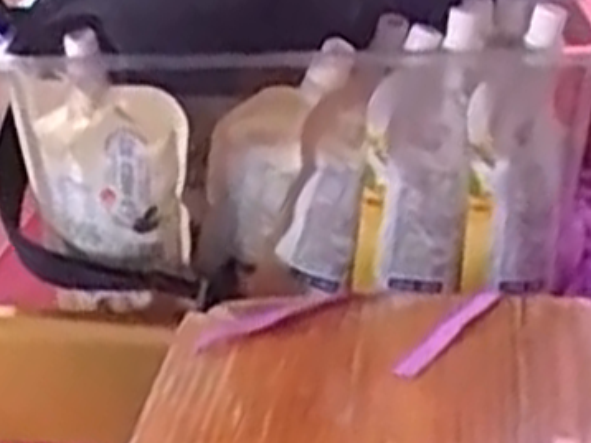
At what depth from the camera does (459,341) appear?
536mm

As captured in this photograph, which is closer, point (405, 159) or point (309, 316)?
point (309, 316)

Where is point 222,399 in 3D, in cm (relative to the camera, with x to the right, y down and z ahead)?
(-2.9, 6.9, 51.7)

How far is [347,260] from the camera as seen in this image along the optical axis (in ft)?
2.170

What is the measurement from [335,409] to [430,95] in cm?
18.5

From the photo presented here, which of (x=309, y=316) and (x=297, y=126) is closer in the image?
(x=309, y=316)

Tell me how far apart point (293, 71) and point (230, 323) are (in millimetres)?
124

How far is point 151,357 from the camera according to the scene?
636 mm

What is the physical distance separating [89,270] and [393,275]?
0.151 m

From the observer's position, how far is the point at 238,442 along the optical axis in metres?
0.497

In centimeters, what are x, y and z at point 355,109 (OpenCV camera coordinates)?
(2.9, -5.4, 63.5)

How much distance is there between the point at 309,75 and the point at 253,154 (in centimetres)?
5.6

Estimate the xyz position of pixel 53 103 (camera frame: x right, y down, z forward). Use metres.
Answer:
(-0.119, -0.058, 0.640)

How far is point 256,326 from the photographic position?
0.591 meters

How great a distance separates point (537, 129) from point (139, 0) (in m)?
0.202

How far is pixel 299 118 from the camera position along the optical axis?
0.649 m

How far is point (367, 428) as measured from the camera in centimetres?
49.9

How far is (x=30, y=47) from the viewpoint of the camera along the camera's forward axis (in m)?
0.643

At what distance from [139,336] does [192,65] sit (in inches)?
5.18

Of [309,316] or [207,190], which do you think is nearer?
[309,316]

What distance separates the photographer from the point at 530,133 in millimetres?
644
